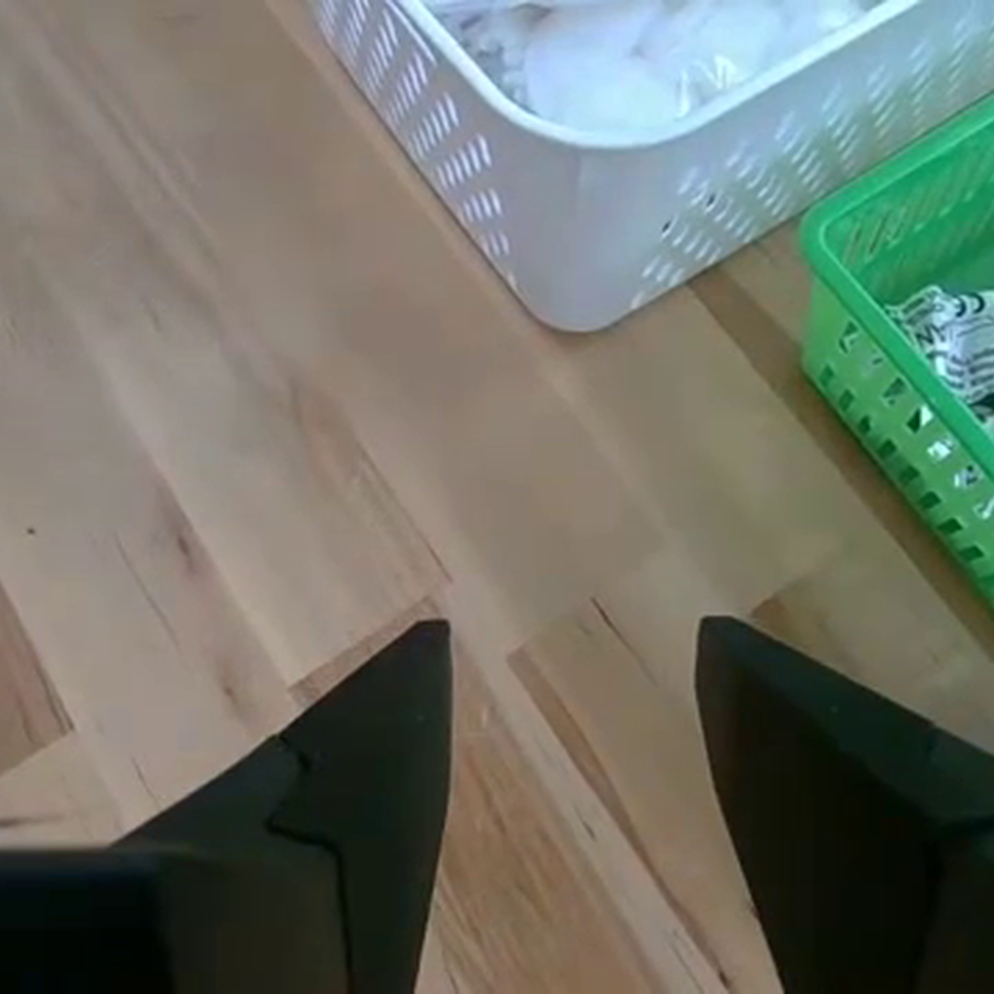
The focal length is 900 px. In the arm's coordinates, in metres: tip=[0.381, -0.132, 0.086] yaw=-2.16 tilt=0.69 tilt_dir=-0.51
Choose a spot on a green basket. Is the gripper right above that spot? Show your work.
Green basket: at (973, 211)
Spot straight below the gripper: (580, 720)
Error right in the image ~ 0.090 m
Error up in the image ~ 0.108 m
Image right, in the arm's axes = (cos(yaw), sin(yaw)) = (cos(-2.16), sin(-2.16)) = (-0.556, -0.831)
Image up, in the arm's axes = (-sin(yaw), cos(yaw)) = (0.831, -0.556)
Move = error right * image right + error up * image up = 0.090 * (-0.556, -0.831) + 0.108 * (0.831, -0.556) = (0.040, -0.135) m
Goal = tip + move = (0.381, -0.132) + (0.040, -0.135) = (0.421, -0.267) m
Length of the move = sqrt(0.040**2 + (-0.135)**2) = 0.141 m
Lined up (within 0.02 m)? 0.141 >= 0.02, so no
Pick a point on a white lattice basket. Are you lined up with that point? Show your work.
White lattice basket: at (600, 216)
Spot straight below the gripper: (580, 720)
Error right in the image ~ 0.005 m
Error up in the image ~ 0.082 m
Image right, in the arm's axes = (cos(yaw), sin(yaw)) = (cos(-2.16), sin(-2.16)) = (-0.556, -0.831)
Image up, in the arm's axes = (-sin(yaw), cos(yaw)) = (0.831, -0.556)
Move = error right * image right + error up * image up = 0.005 * (-0.556, -0.831) + 0.082 * (0.831, -0.556) = (0.065, -0.050) m
Goal = tip + move = (0.381, -0.132) + (0.065, -0.050) = (0.446, -0.182) m
Length of the move = sqrt(0.065**2 + (-0.050)**2) = 0.082 m
Lined up (within 0.02 m)? 0.082 >= 0.02, so no
